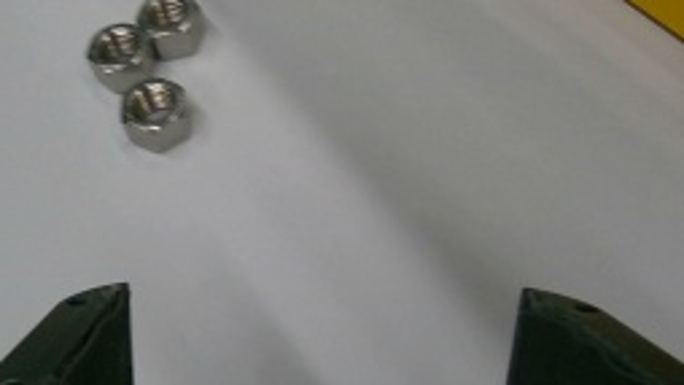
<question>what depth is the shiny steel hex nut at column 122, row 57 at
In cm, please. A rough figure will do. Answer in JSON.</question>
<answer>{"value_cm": 21}</answer>
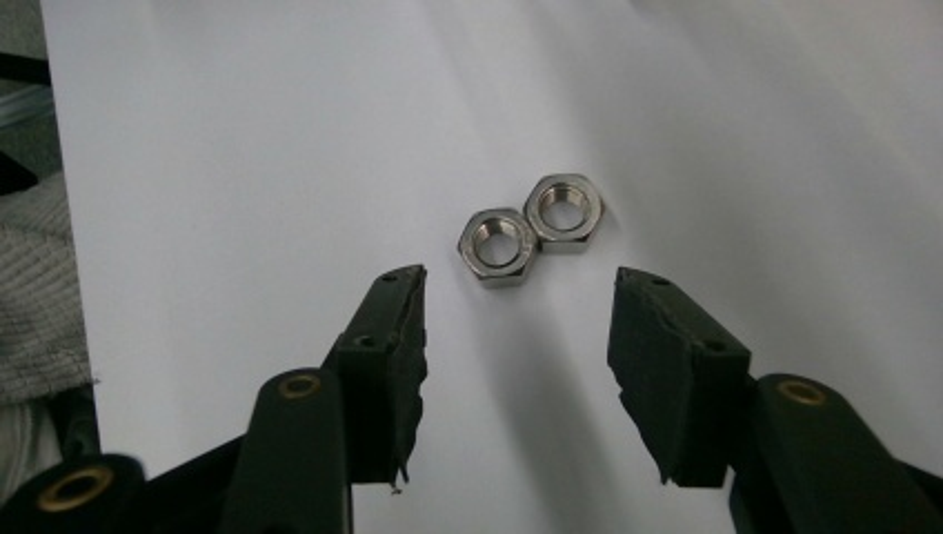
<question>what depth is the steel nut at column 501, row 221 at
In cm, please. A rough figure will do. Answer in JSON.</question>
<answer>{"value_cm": 15}</answer>
